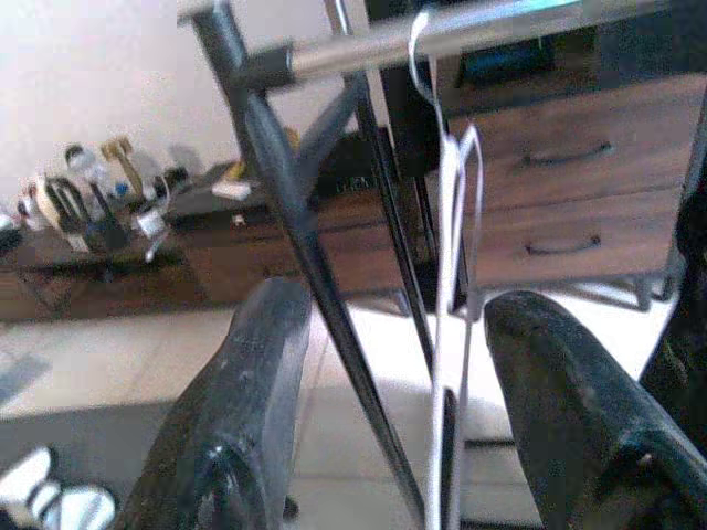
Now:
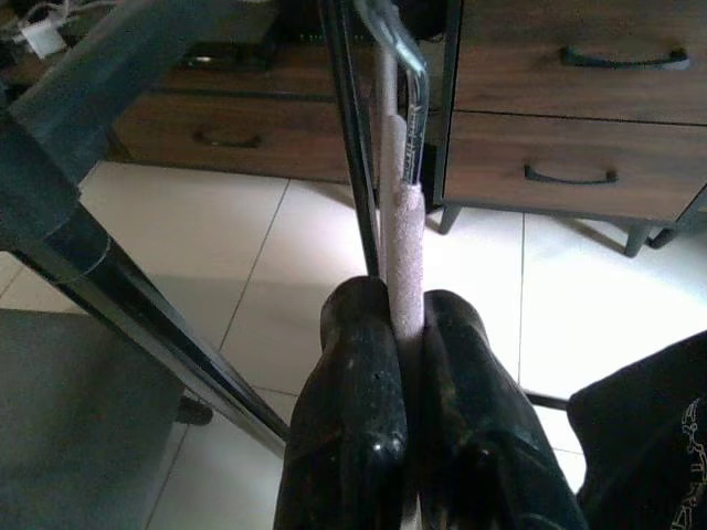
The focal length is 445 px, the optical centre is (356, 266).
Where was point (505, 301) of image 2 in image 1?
hidden
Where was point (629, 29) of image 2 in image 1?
[565, 136]
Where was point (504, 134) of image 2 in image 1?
[502, 224]
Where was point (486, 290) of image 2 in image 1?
hidden
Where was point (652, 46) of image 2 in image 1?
[585, 144]
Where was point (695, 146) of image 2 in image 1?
[650, 205]
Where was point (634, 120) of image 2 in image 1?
[596, 195]
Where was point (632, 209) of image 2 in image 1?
[625, 266]
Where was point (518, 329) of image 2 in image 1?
hidden
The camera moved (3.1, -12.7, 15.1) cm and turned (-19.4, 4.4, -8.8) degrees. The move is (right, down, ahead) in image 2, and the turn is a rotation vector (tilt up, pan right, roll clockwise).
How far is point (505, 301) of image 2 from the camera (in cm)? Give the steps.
Match in image 1: hidden, so can't triangulate
Estimated depth ~ 86.7 cm
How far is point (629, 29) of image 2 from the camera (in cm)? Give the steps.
Match in image 1: (565, 136)
Lens distortion: small
With the camera's turn undone = (565, 136) rotated by (19.4, -4.4, 8.8) degrees = (586, -5)
Disparity in x = 586 - 629 = -43 px
Pixels from centre = 586 - 356 = 230 px
Depth = (focal length * move right - pixels from centre * move ahead) / disparity = (445 * 3.1 - 230 * 15.1) / (-43) = (1379.5 - 3473) / (-43) = -2093.5 / (-43) = 48.7 cm
